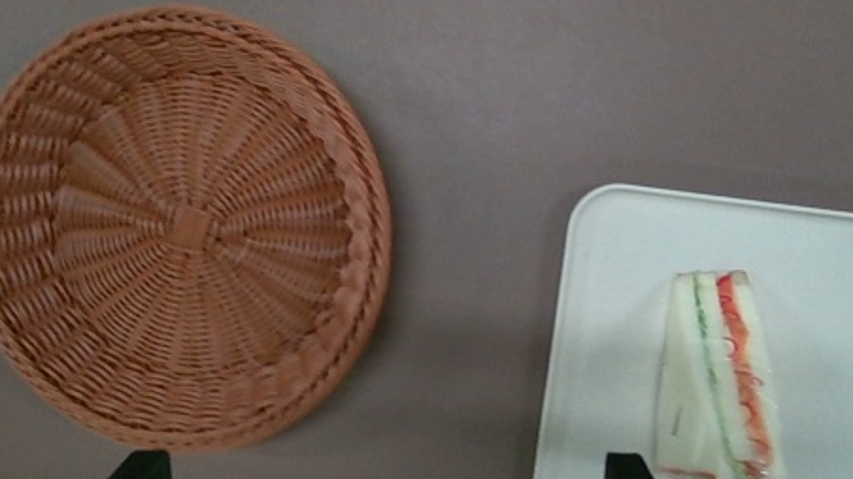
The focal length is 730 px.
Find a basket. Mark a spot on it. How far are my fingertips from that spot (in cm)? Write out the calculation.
Where the fingertips would meet: at (394, 462), depth: about 16.3 cm
Basket: at (176, 232), depth: about 51.5 cm
Forward = object depth - fingertip depth = 51.5 - 16.3 = 35.2 cm
Right of the fingertips: about -18.0 cm
Down from the fingertips: about -4.9 cm
Total distance = sqrt(forward^2 + right^2 + down^2) = sqrt(35.2^2 + (-18.0)^2 + (-4.9)^2) = 39.8 cm
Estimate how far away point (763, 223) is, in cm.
49.7
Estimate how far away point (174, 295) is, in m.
0.521
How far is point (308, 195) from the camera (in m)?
0.507
